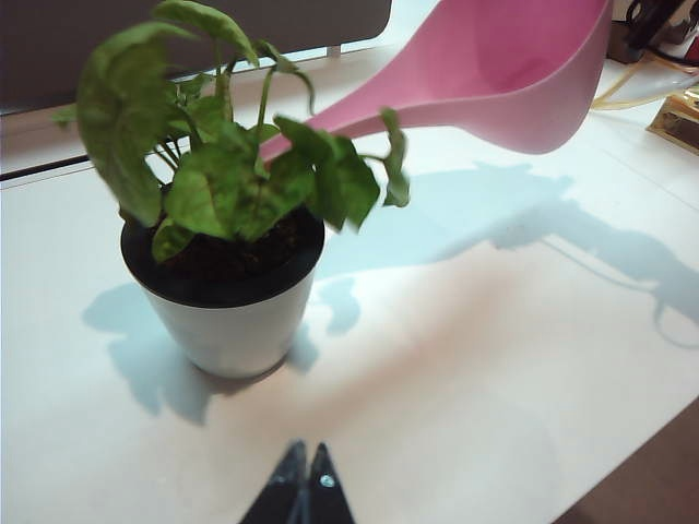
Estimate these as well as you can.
The distance from the camera to the surface at 565,430 exceeds that to the surface at 206,312 by 9 centimeters.
The extra depth of the surface at 516,284 over the surface at 273,498 is 43 centimeters.
Judging by eye, the surface at 222,18 is 27 centimeters from the camera.
The surface at 154,99 lies at roughly 19 centimeters from the camera.
The surface at 273,498 and the surface at 206,312 are 24 centimeters apart.
In this image, the depth of the surface at 21,259 is roughly 47 centimeters.
